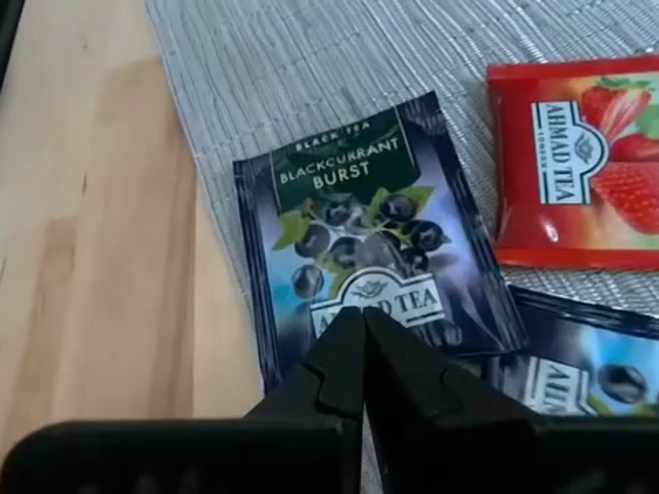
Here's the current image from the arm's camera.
1. How much is the distance from the surface at (85, 286) to the glossy dark blackcurrant sachet at (375, 261), in centimeters? Answer in a sentence.
The segment joining the surface at (85, 286) and the glossy dark blackcurrant sachet at (375, 261) has a length of 8.8 cm.
2. Say the depth of the glossy dark blackcurrant sachet at (375, 261). In centimeters, please. Answer in a sentence.
The glossy dark blackcurrant sachet at (375, 261) sits 11.6 cm from the camera.
3. How far is the surface at (256, 365) from me, looking through this camera, in centimeters? Answer in a sentence.
The surface at (256, 365) is at a depth of 11.3 cm.
4. What distance is the surface at (321, 168) from the camera at, in centimeters? Answer in a sentence.
The camera is separated from the surface at (321, 168) by 13.3 cm.
